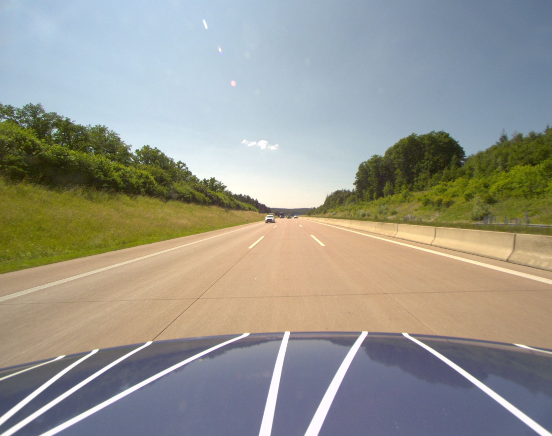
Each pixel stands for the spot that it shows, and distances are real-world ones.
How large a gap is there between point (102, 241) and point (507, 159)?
287ft

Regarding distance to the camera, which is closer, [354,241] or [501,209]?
[354,241]

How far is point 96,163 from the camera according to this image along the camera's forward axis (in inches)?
955

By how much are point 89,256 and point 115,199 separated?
16.7 m

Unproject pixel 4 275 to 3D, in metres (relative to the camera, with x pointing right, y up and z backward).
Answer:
(-8.38, -1.80, -7.58)

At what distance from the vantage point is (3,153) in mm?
18152

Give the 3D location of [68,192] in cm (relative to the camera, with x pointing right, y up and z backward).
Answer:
(-1775, 220, -2070)

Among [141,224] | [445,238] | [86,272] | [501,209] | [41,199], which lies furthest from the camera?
[501,209]

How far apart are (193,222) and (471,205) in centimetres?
4788

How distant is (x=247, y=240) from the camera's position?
1553 cm

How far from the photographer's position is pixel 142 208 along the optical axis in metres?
25.7

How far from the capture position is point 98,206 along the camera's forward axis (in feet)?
68.6

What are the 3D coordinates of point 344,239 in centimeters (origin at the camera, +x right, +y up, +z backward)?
(422, -134, -1382)

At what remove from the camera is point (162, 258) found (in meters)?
9.78

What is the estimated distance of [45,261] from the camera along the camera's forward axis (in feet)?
30.1

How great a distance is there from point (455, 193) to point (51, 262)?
66.2 meters

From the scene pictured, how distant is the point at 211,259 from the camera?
29.9ft

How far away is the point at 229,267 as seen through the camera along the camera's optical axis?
761cm

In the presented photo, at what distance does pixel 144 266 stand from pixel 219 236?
1110 centimetres

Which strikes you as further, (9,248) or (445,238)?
(9,248)

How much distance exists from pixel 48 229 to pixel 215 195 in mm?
50205

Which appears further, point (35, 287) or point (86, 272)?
point (86, 272)

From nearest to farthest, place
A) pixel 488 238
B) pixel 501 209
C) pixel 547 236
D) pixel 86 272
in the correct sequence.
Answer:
1. pixel 547 236
2. pixel 488 238
3. pixel 86 272
4. pixel 501 209
